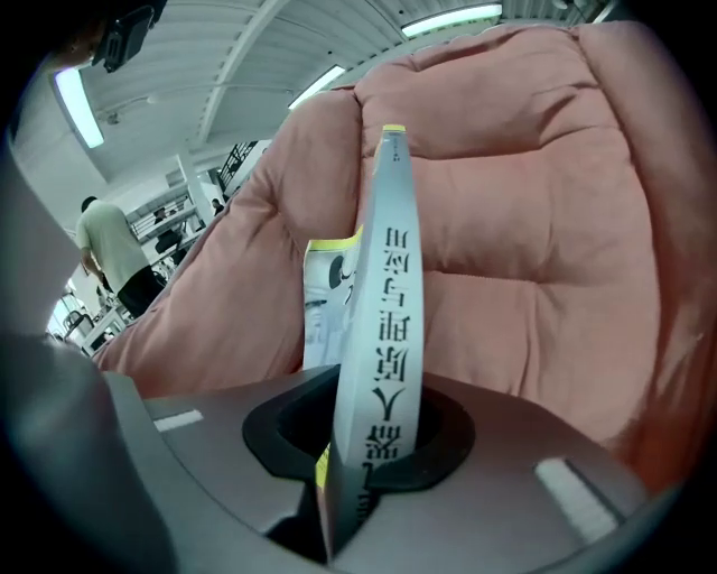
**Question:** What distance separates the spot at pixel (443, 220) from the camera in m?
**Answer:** The spot at pixel (443, 220) is at a depth of 0.168 m.

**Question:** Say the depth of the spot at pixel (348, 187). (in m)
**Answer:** From the look of it, the spot at pixel (348, 187) is 0.217 m from the camera.

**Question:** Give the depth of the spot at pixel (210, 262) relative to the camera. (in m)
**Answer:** Looking through the camera, the spot at pixel (210, 262) is about 0.152 m away.

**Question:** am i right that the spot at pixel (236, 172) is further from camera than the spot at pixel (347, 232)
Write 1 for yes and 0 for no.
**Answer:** 1

